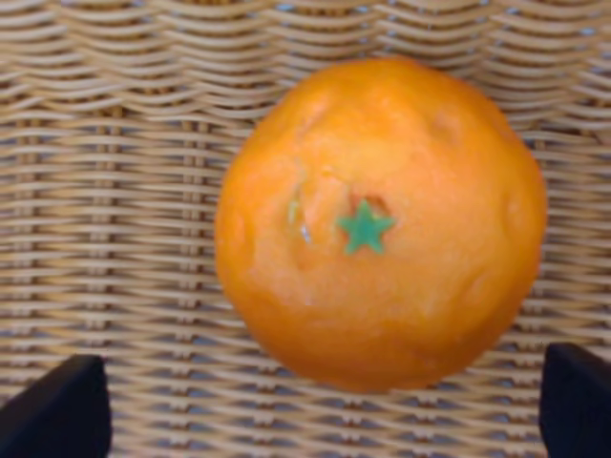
[request] need to line the fingers up with the orange at (382,223), which way, left or right?
[reply] I'd say right.
[request] Should the arm shift up or down, in the image from its camera, to be aimed at the orange at (382,223)?
[reply] I'd say up.
[request] please estimate depth for the orange at (382,223)
In inches, please. Roughly is fine.
[reply] About 4 inches.
